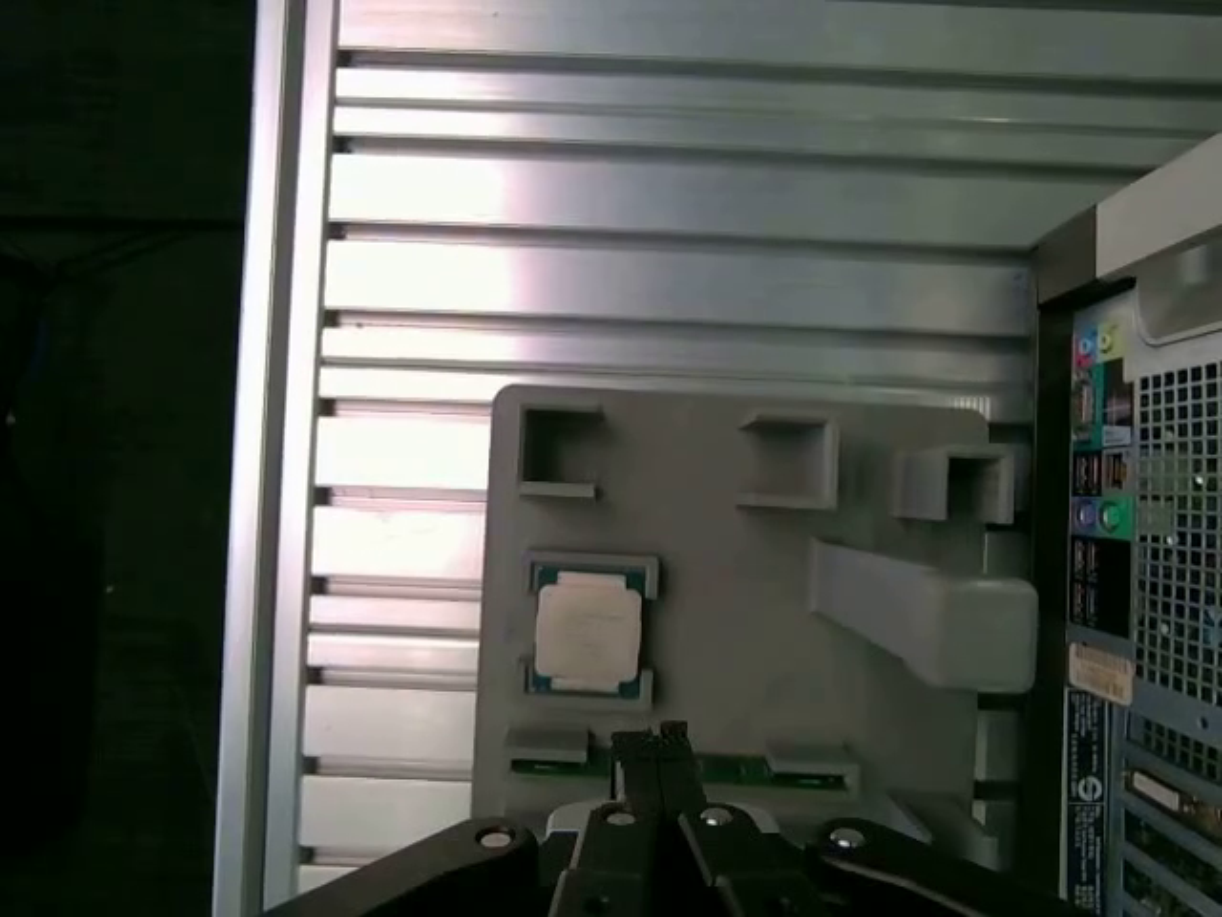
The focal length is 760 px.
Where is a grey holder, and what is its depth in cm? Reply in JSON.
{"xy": [961, 631], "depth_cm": 19.0}
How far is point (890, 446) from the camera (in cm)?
33.1
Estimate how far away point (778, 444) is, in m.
0.331
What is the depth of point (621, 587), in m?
0.315
